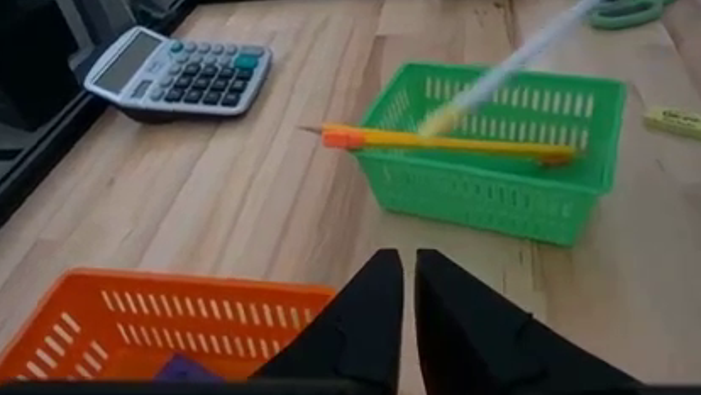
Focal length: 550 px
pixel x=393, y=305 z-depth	8.0 centimetres
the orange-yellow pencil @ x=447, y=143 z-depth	33.1 centimetres
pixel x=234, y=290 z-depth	26.7 centimetres
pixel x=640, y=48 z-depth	47.7 centimetres
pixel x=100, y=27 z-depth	271.7 centimetres
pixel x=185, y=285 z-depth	27.3 centimetres
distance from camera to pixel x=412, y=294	31.4 centimetres
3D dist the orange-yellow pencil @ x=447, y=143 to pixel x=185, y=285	17.0 centimetres
